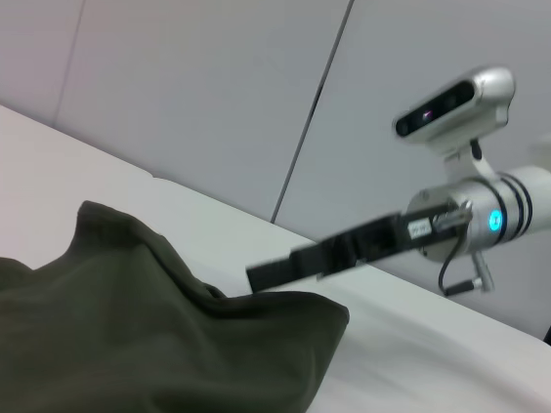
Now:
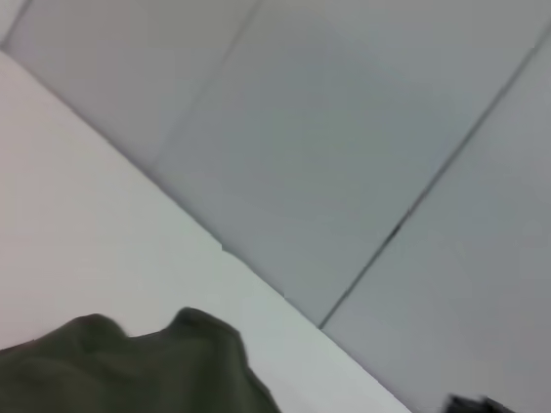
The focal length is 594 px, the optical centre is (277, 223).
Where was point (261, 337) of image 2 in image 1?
[204, 243]
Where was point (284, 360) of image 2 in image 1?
[234, 258]
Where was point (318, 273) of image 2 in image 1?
[254, 169]
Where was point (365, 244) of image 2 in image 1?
[291, 124]
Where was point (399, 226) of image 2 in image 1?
[317, 94]
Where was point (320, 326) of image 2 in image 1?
[271, 220]
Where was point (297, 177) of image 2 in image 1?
[202, 77]
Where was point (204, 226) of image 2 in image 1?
[126, 158]
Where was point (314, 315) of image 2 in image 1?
[263, 213]
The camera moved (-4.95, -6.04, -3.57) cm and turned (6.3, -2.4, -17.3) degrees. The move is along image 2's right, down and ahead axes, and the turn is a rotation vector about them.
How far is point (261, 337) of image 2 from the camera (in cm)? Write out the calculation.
Match in image 1: (204, 243)
Lens distortion: small
Without the rotation = (204, 243) rotated by (-6.3, 2.4, 17.3) degrees = (216, 289)
Shift in y = 289 − 337 = -48 px
Pixels from centre = 289 − 223 = 66 px
Depth = (focal length × move down − pixels from centre × move ahead) ÷ shift = (594 × (-6.04) − 66 × (-3.57)) ÷ (-48) = (-3587.76 − (-235.62)) ÷ (-48) = -3352.14 ÷ (-48) = 69.8 cm
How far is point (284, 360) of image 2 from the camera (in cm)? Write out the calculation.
Match in image 1: (234, 258)
Lens distortion: small
Without the rotation = (234, 258) rotated by (-6.3, 2.4, 17.3) degrees = (240, 312)
Shift in y = 312 − 360 = -48 px
Pixels from centre = 312 − 223 = 89 px
Depth = (focal length × move down − pixels from centre × move ahead) ÷ shift = (594 × (-6.04) − 89 × (-3.57)) ÷ (-48) = (-3587.76 − (-317.73)) ÷ (-48) = -3270.03 ÷ (-48) = 68.1 cm
